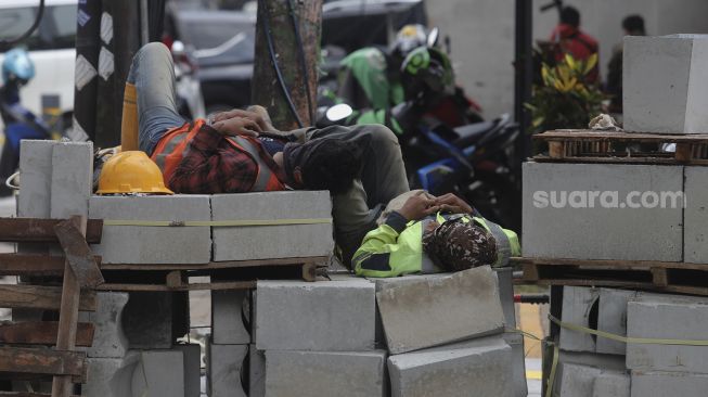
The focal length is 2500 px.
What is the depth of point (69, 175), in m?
10.59
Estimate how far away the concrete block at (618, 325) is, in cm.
1046.9
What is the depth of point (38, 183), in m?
10.73
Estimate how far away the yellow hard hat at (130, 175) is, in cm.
1095.3
